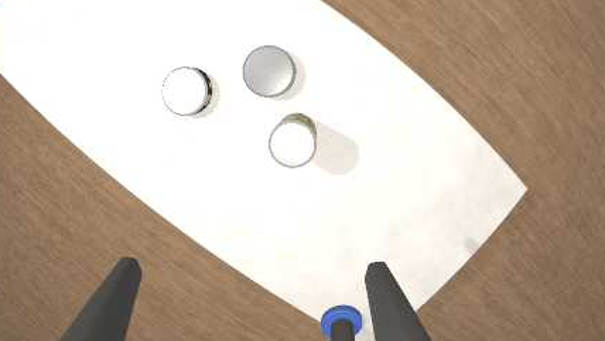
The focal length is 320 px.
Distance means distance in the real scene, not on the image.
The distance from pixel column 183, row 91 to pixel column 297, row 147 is 22.8 cm.
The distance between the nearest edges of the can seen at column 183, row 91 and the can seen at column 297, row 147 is 12.7 cm.
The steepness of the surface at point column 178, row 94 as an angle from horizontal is 0 degrees.
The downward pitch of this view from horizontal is 75 degrees.
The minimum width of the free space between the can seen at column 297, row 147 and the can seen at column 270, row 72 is 3.6 cm.
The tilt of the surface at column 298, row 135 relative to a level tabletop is 1 degree.
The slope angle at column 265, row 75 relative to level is 0 degrees.
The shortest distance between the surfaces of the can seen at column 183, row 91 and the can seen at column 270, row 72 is 6.2 cm.
